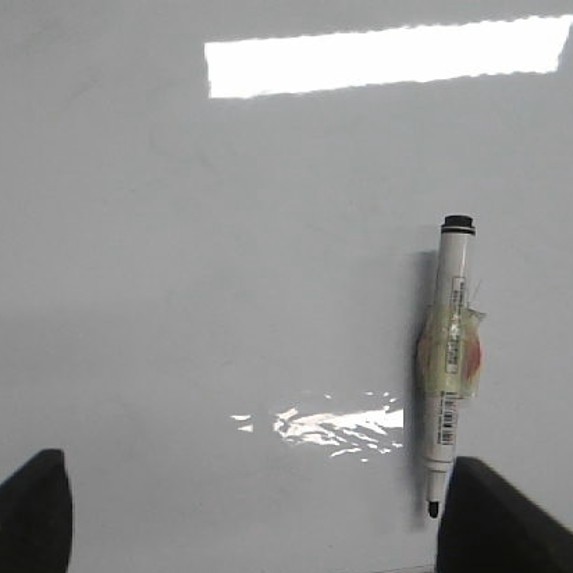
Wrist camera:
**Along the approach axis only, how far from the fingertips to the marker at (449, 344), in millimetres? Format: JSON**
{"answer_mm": 187}

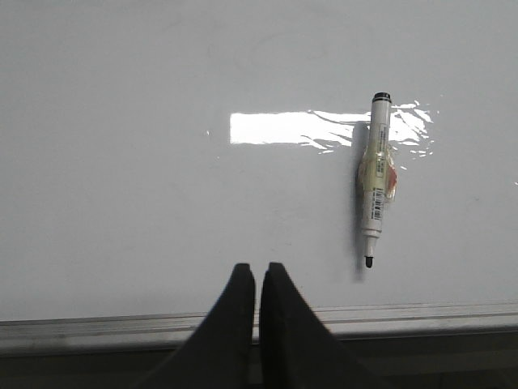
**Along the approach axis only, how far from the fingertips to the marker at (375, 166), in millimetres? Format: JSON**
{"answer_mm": 186}

